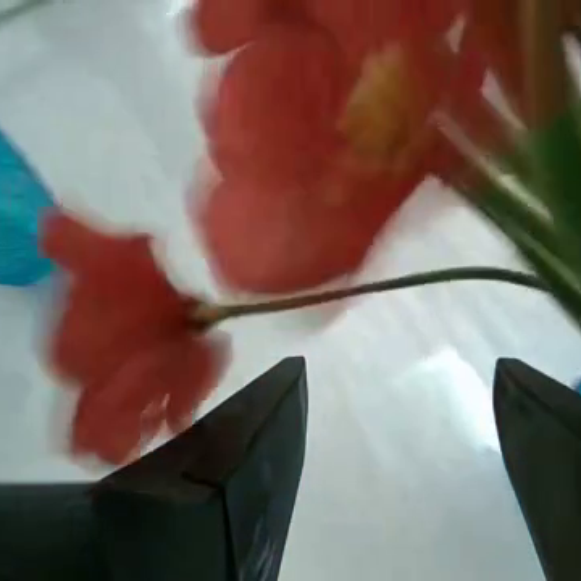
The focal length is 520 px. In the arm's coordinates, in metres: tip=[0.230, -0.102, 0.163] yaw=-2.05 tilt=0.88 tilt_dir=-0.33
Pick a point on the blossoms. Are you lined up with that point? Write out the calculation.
Blossoms: pixel (299, 178)
Going straight down, the gripper lands at: (434, 498)
Offset right in the picture ≈ -0.012 m
Offset up in the picture ≈ 0.022 m
Picture right, in the arm's axes = (cos(yaw), sin(yaw)) = (cos(-2.05), sin(-2.05)) = (-0.461, -0.887)
Picture up, in the arm's axes = (-sin(yaw), cos(yaw)) = (0.887, -0.461)
Move = offset right × picture right + offset up × picture up = -0.012 × (-0.461, -0.887) + 0.022 × (0.887, -0.461) = (0.025, 0.001) m
Goal = tip + move = (0.230, -0.102) + (0.025, 0.001) = (0.255, -0.101) m
Length of the move = √(0.025² + 0.001²) = 0.025 m
Lined up (within 0.02 m)? 0.025 ≥ 0.02, so no
